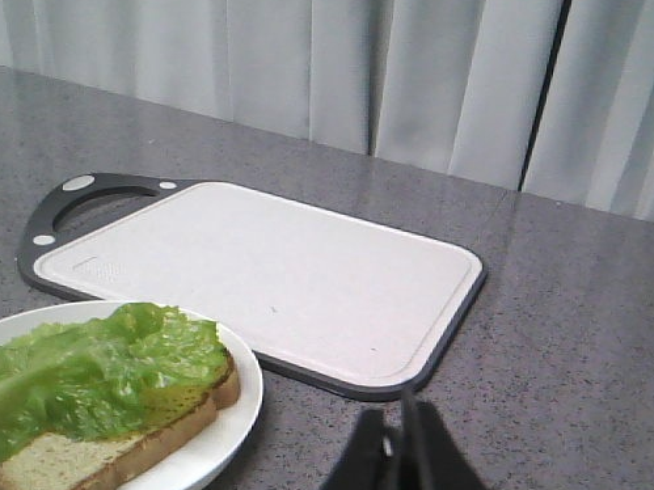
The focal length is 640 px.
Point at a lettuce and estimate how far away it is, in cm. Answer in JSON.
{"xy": [97, 379], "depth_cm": 33.6}
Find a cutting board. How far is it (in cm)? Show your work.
Pixel: (347, 304)
Endpoints: (32, 217), (452, 335)
Apparent size = √((452 − 32)² + (335 − 217)²) = 436 px
Actual size ≈ 36.1 cm
Distance from the camera = focal length × actual size ÷ apparent size = 640 × 36.1 ÷ 436 = 53.0 cm
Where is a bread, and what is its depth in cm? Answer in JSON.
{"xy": [51, 484], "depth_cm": 29.3}
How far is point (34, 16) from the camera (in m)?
0.918
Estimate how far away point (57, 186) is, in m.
0.573
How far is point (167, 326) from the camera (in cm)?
37.1
